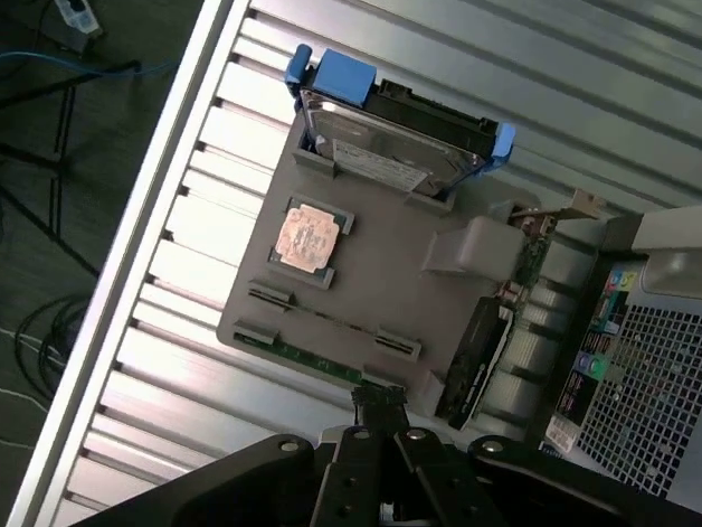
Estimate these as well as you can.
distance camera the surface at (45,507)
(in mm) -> 368
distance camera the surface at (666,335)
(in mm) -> 280
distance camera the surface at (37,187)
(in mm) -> 1159
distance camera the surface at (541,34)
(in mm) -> 372
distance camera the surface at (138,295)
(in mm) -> 371
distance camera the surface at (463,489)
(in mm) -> 82
